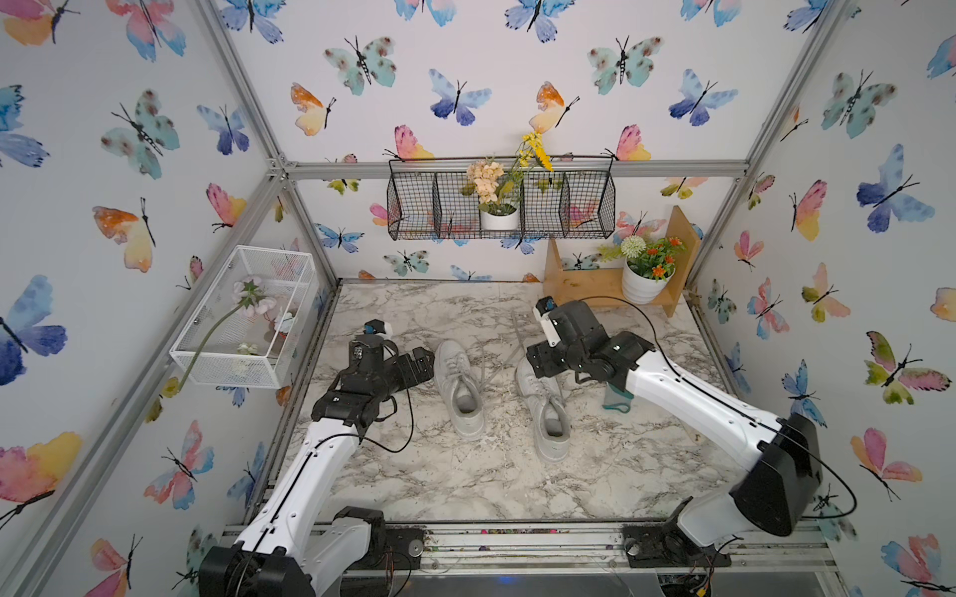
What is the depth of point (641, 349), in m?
0.561
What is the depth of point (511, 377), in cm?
101.0
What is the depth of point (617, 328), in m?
1.119
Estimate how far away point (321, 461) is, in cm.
48.6
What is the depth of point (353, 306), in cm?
117.3
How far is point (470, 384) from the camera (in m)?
0.889
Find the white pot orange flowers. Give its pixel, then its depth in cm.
(648, 265), 99.9 cm
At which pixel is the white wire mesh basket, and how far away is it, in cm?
(268, 297), 76.6 cm
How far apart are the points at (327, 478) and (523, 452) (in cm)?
50.2
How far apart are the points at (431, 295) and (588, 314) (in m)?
0.687
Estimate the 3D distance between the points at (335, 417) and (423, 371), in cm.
21.4
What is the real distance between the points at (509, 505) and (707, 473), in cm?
45.7
